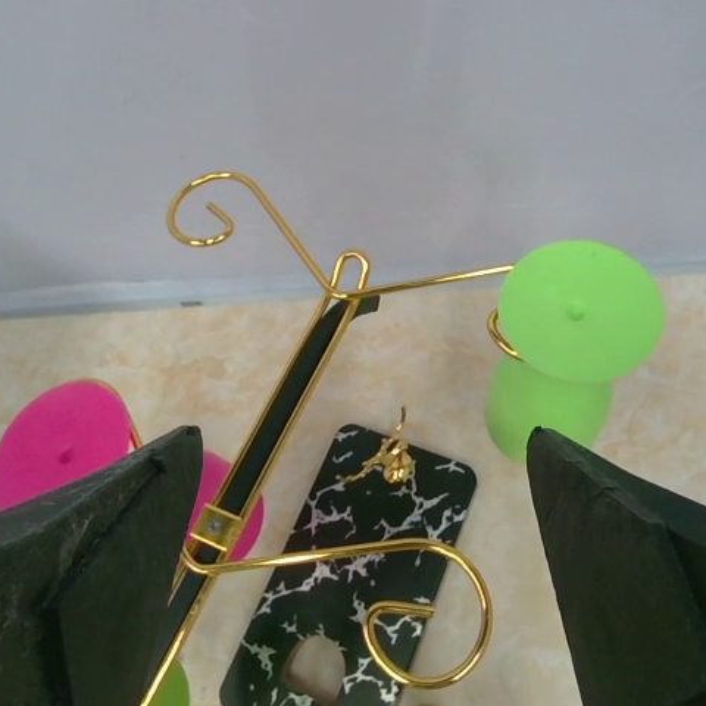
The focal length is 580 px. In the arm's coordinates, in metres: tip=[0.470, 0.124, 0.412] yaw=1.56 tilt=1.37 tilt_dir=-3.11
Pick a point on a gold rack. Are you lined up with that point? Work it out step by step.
Gold rack: at (218, 528)
Going straight down, the gripper lands at: (463, 593)
Offset right in the image ≈ -0.092 m
Offset up in the image ≈ 0.002 m
Image right, in the arm's axes = (cos(yaw), sin(yaw)) = (cos(1.56), sin(1.56)) = (0.011, 1.000)
Image up, in the arm's axes = (-sin(yaw), cos(yaw)) = (-1.000, 0.011)
Move = offset right × image right + offset up × image up = -0.092 × (0.011, 1.000) + 0.002 × (-1.000, 0.011) = (-0.003, -0.092) m
Target = tip + move = (0.470, 0.124) + (-0.003, -0.092) = (0.467, 0.032) m
Distance to move = √((-0.003)² + (-0.092)²) = 0.092 m
Lined up (within 0.02 m)? 0.092 ≥ 0.02, so no
